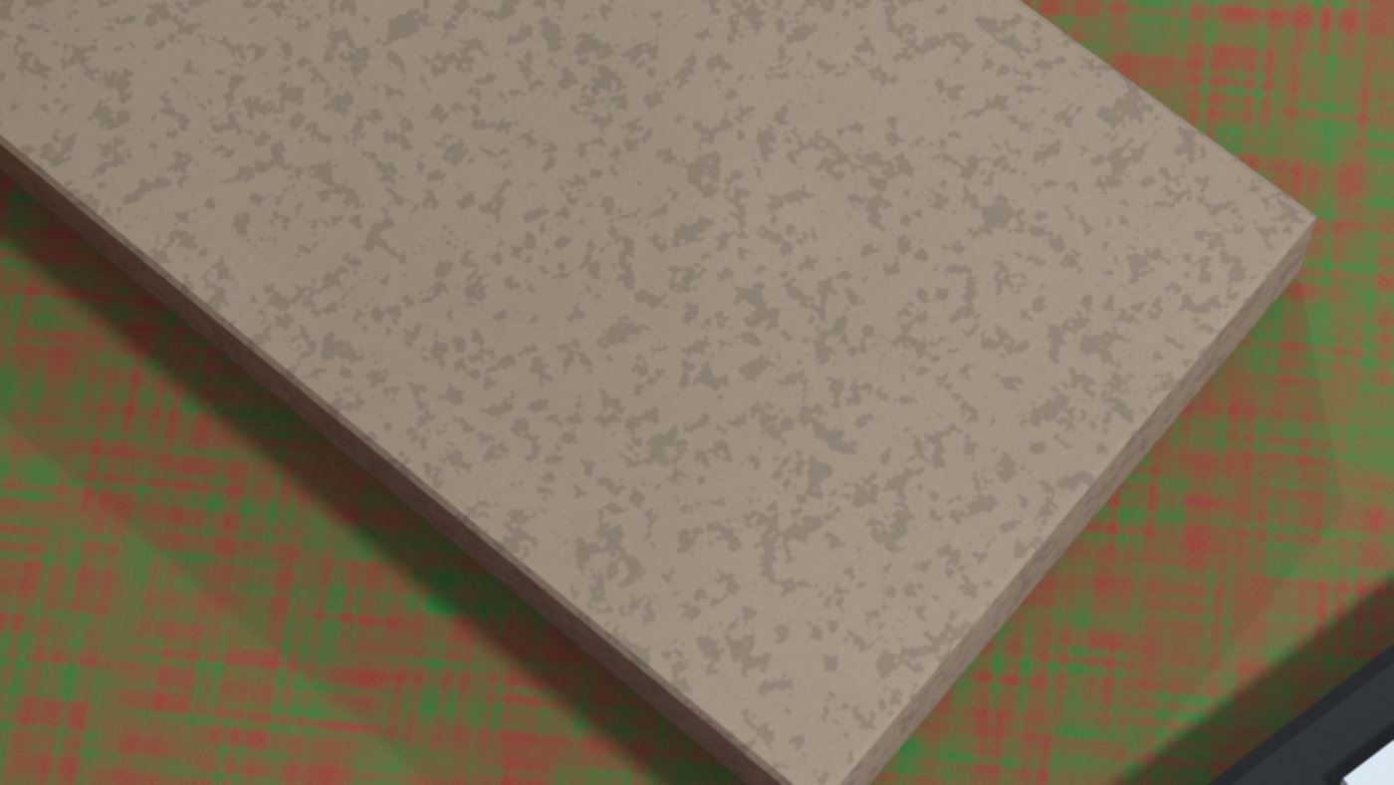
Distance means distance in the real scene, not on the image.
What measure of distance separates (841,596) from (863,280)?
40mm

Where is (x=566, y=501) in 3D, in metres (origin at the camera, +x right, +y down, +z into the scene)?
(-0.016, 0.013, 0.404)

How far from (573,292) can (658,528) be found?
0.106 ft

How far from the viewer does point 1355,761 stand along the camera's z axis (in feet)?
1.297

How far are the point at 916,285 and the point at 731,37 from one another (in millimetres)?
41

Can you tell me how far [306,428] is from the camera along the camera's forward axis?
43.1 cm

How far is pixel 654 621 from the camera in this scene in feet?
1.308

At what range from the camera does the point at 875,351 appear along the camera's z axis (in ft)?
1.339

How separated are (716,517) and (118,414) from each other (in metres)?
0.083

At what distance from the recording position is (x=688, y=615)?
39.9cm

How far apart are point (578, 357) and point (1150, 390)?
0.070 meters

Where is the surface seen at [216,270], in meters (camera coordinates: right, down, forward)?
(-0.060, -0.015, 0.416)

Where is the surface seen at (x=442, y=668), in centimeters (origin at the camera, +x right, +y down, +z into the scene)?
(-3.2, 3.5, 41.9)

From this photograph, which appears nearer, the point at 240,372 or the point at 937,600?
the point at 937,600

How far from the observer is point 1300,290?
0.429 meters

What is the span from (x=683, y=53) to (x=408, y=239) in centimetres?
4.2

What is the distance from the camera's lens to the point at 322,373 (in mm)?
411

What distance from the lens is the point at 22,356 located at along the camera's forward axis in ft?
1.431

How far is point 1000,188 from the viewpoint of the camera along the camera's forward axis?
1.358 ft
